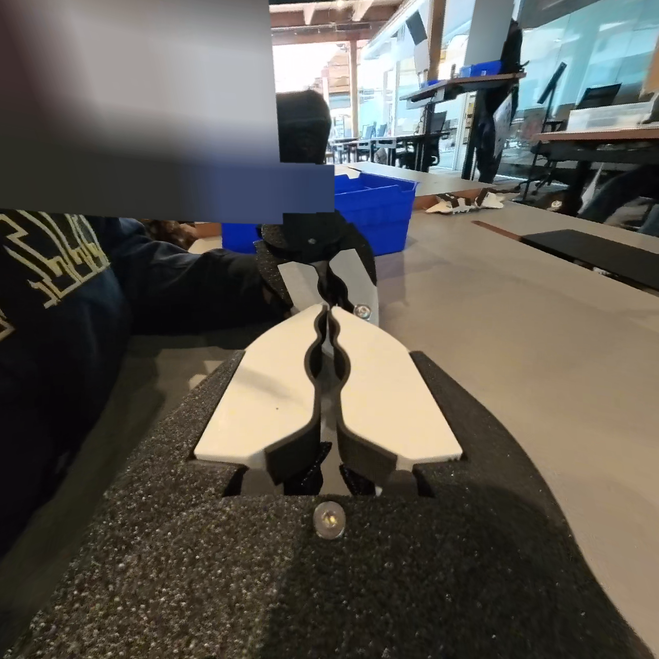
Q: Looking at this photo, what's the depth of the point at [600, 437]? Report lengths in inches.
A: 6.8 in
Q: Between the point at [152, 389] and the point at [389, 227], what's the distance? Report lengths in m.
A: 0.375 m
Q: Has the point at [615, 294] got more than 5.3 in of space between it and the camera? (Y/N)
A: Y
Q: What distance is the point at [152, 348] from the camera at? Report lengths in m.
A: 0.297 m
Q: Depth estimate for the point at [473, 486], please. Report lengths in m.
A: 0.057 m
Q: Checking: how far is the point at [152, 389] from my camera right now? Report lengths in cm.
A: 24.3 cm
